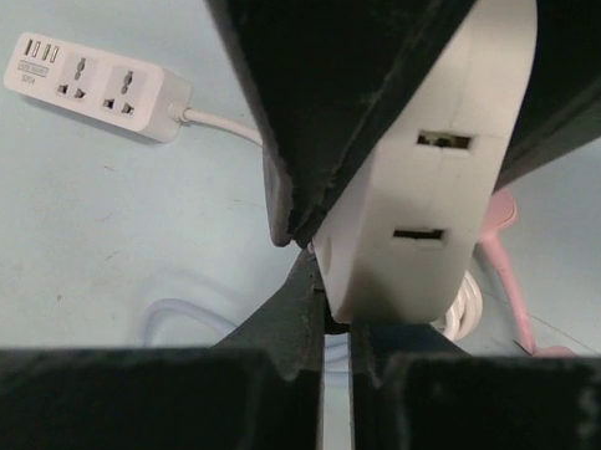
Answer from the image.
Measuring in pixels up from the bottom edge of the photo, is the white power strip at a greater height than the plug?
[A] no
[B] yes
[B]
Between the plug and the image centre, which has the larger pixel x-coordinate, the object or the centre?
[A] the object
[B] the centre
[A]
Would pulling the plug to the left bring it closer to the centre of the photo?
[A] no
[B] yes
[B]
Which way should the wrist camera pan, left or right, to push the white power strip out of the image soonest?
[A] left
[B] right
[B]
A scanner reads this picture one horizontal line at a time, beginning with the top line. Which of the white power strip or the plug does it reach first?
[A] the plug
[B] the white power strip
[B]
